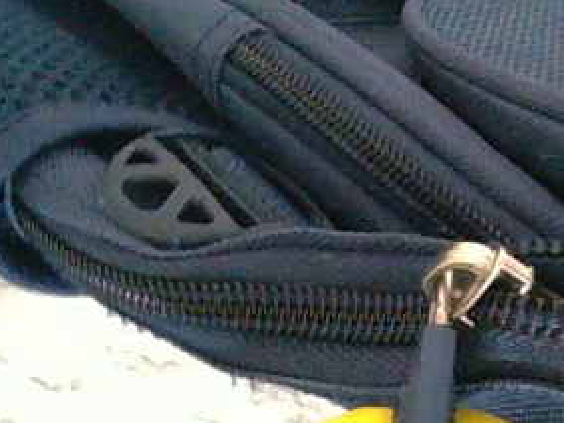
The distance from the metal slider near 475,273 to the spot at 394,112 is 4 centimetres.
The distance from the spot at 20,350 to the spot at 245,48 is 12 centimetres.
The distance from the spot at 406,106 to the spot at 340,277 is 3 centimetres.
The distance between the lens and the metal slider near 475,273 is 9 centimetres.
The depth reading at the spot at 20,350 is 21 centimetres.
